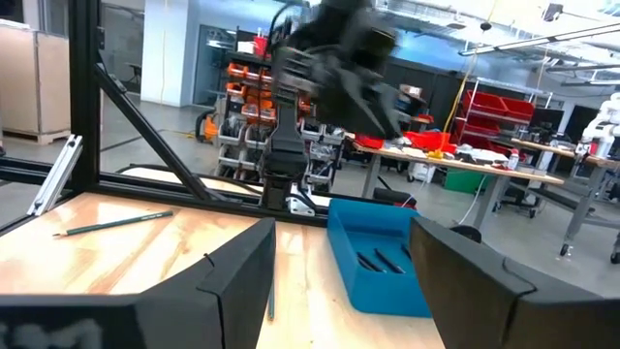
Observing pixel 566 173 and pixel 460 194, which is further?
pixel 460 194

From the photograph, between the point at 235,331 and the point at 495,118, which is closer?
the point at 235,331

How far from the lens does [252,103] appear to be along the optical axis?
2.21 m

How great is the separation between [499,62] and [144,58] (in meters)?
5.61

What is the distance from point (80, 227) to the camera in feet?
1.53

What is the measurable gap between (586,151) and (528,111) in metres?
1.39

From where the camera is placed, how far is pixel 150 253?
0.44m

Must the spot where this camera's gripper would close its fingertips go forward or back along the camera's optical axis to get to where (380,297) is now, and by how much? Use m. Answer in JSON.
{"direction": "forward", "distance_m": 0.291}

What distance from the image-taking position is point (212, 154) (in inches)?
138.89

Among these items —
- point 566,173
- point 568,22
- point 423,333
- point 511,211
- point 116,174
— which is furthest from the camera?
point 568,22

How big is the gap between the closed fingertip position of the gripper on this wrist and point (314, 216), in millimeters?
529

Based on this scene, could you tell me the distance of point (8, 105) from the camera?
299.3 centimetres

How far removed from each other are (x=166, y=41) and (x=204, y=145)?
7.455 feet

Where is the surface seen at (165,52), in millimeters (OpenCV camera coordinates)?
(-2307, -1936, 4899)

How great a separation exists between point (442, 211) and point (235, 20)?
411.3cm

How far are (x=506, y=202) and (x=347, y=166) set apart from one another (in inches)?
88.04

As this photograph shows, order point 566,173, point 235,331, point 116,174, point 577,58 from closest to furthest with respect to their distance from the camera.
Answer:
point 235,331
point 116,174
point 566,173
point 577,58

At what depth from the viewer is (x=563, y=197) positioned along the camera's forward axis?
324.1 cm

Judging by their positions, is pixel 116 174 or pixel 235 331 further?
pixel 116 174

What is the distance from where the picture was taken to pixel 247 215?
613 millimetres

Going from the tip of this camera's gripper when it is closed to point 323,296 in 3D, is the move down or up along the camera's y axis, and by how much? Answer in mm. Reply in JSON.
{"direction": "down", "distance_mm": 145}

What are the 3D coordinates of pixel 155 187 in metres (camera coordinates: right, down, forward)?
(-0.318, 0.024, 0.634)

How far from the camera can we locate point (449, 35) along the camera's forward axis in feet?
15.66

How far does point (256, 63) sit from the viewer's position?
2.14m

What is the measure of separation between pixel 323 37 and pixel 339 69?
9.9 cm

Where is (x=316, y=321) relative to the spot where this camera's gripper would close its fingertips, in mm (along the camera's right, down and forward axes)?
(-5, 158, 269)

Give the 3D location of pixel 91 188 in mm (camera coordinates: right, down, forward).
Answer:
(-413, 24, 582)
